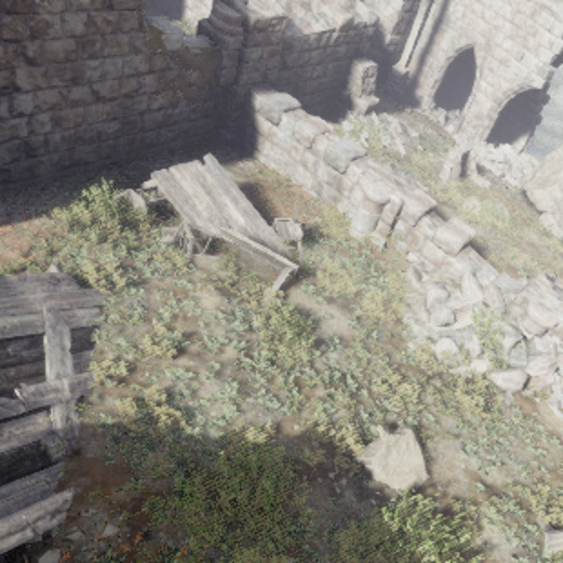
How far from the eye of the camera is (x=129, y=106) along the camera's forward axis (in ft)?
45.1

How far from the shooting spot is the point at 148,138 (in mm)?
14746

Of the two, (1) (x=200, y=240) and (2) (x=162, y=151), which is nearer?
(1) (x=200, y=240)

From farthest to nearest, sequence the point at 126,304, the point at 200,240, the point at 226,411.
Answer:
the point at 200,240
the point at 126,304
the point at 226,411

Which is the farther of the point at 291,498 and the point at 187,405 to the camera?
the point at 187,405

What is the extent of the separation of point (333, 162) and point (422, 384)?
6207mm

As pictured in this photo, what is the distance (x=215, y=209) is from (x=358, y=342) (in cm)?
433

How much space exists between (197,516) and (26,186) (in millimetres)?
8295

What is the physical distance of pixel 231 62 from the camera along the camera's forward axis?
48.8 ft

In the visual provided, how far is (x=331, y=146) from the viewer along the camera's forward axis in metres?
14.2

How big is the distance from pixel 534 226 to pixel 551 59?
6.32 m

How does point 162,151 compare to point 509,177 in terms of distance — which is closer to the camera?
point 162,151

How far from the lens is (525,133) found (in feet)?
76.8

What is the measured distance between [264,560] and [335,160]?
9556 millimetres

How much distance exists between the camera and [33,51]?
452 inches

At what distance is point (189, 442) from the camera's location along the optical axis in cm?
878

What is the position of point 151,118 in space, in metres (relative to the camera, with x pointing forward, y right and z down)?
(14.44, -2.89, -3.74)

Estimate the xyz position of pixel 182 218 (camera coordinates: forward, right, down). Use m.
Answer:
(13.33, -2.06, -1.33)

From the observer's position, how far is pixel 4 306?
374 inches

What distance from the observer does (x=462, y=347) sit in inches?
446

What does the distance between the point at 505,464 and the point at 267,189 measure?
886 centimetres

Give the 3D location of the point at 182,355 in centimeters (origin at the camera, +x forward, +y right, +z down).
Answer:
(1027, -162, 129)

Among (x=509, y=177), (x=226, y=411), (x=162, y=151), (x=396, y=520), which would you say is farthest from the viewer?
(x=509, y=177)
